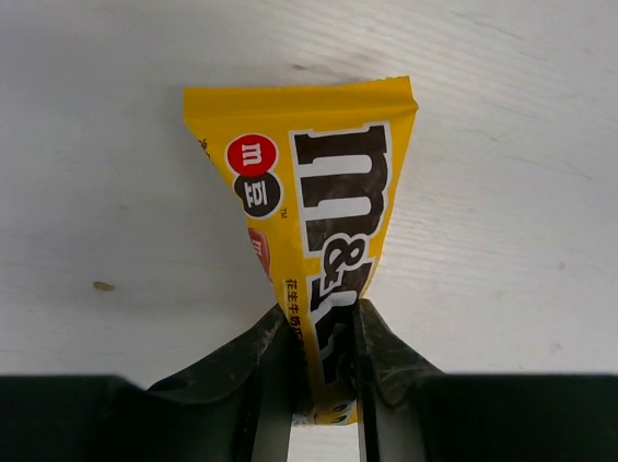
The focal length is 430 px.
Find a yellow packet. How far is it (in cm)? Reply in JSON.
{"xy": [310, 156], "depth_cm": 11.2}
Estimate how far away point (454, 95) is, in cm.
15.1
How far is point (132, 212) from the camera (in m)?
0.145
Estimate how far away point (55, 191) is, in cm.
13.8
